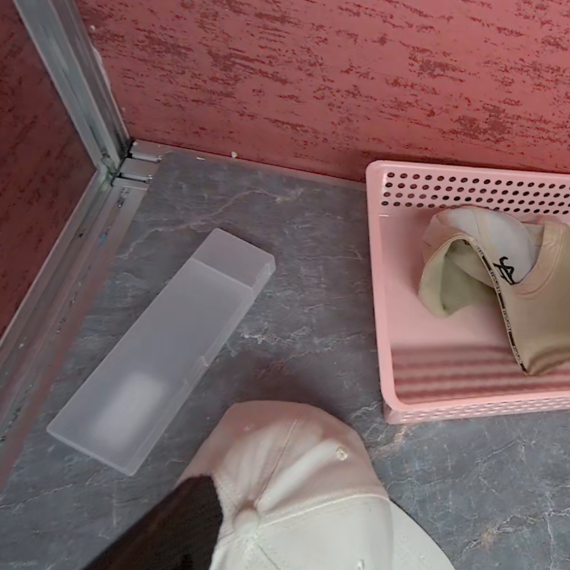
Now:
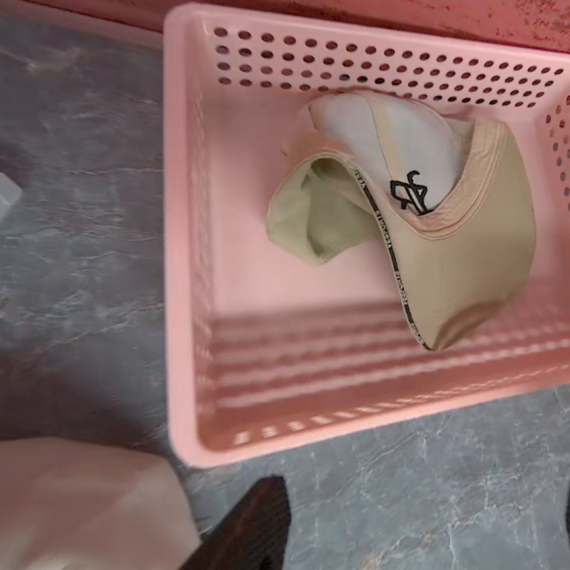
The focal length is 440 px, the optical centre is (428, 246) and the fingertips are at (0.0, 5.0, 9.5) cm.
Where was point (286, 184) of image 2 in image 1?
[434, 257]
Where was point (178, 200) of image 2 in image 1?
[378, 269]
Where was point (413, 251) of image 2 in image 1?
[512, 304]
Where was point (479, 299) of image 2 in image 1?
[557, 342]
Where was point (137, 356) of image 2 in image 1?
[336, 368]
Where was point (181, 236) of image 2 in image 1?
[381, 284]
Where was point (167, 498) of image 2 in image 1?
[364, 451]
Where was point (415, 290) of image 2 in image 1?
[516, 328]
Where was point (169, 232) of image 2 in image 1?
[375, 286]
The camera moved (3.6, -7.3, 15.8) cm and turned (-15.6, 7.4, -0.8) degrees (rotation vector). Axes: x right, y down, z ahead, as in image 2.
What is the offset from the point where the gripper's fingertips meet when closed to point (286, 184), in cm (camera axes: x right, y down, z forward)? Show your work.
Match in image 1: (434, 257)
Lens distortion: small
With the camera's turn undone = (434, 257) rotated by (15.6, -7.4, 0.8) degrees = (377, 134)
Disparity in x = 377 - 286 = 91 px
Pixels from centre = 377 - 428 = -51 px
Depth = (focal length * move right - pixels from centre * move ahead) / disparity = (440 * 3.6 - (-51) * 15.8) / 91 = (1584 - (-805.8)) / 91 = 2389.8 / 91 = 26.3 cm
Right of the camera ≈ -8.5 cm
Down from the camera ≈ -3.5 cm
Offset = (right, down, depth) - fingertips = (-8.5, -3.5, 26.3) - (0.0, 5.0, 9.5) = (-8.5, -8.5, 16.8) cm
Between the fingers? no
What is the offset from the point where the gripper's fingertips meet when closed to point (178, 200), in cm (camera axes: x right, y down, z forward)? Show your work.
Match in image 1: (378, 269)
Lens distortion: small
With the camera's turn undone = (378, 269) rotated by (15.6, -7.4, 0.8) degrees = (318, 145)
Disparity in x = 318 - 178 = 140 px
Pixels from centre = 318 - 428 = -110 px
Depth = (focal length * move right - pixels from centre * move ahead) / disparity = (440 * 3.6 - (-110) * 15.8) / 140 = (1584 - (-1738)) / 140 = 3322 / 140 = 23.7 cm
Right of the camera ≈ -13.4 cm
Down from the camera ≈ -2.3 cm
Offset = (right, down, depth) - fingertips = (-13.4, -2.3, 23.7) - (0.0, 5.0, 9.5) = (-13.4, -7.3, 14.2) cm
Between the fingers? no
